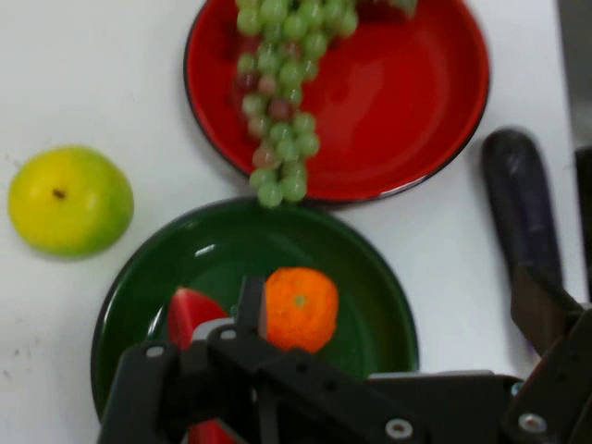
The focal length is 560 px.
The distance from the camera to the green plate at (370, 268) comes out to 40 cm.
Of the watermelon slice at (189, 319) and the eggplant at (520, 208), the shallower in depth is the watermelon slice.
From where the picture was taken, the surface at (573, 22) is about 140 cm away.
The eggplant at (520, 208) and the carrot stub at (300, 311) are 18 cm apart.
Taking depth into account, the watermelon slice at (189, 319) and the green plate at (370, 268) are 14 cm apart.
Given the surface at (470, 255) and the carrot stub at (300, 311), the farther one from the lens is the surface at (470, 255).
